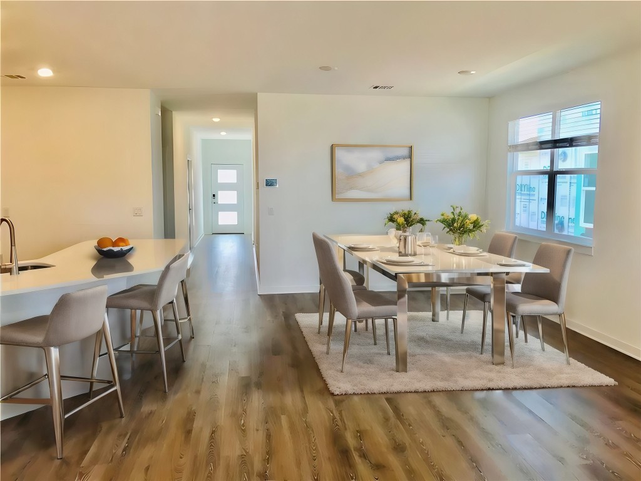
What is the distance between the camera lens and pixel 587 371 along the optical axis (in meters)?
3.52

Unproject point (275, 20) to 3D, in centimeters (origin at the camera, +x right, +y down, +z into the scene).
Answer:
(-29, -145, 331)

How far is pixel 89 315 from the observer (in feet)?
8.21

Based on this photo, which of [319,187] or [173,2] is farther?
[319,187]

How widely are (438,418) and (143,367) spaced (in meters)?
2.07

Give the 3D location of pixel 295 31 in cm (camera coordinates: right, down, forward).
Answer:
(-17, -146, 354)

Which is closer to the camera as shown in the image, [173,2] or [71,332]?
[71,332]

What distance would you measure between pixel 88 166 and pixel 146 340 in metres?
2.45

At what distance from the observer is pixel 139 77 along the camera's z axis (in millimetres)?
5000

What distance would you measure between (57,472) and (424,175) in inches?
201

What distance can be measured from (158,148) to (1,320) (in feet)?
12.5

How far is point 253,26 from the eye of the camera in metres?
3.45

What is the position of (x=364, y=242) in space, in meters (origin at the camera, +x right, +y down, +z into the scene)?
(0.40, 0.02, 4.61)

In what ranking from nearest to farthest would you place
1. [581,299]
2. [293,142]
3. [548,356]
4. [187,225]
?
1. [548,356]
2. [581,299]
3. [293,142]
4. [187,225]

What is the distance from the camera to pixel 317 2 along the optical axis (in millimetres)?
3000

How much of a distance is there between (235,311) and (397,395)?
2491 mm

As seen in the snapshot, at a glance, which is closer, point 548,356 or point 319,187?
point 548,356

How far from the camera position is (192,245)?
409 inches

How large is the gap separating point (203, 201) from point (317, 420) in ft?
37.1

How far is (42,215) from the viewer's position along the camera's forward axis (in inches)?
220

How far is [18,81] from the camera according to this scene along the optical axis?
510 centimetres

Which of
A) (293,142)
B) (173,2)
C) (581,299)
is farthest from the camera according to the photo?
(293,142)

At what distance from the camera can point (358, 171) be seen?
6.17 metres
